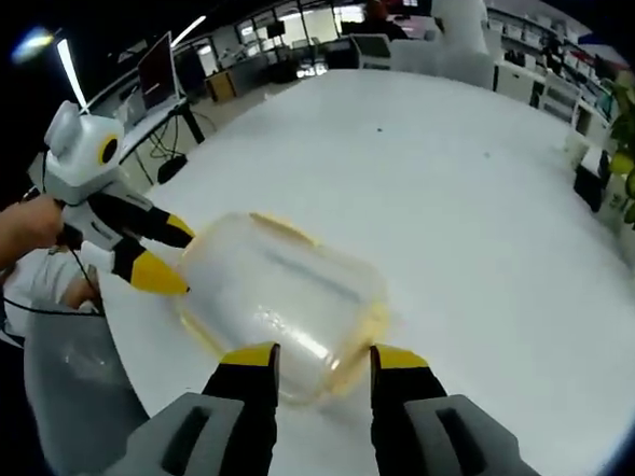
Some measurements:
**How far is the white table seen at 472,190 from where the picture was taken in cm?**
approximately 26.1cm

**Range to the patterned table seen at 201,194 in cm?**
no patterned table in this image

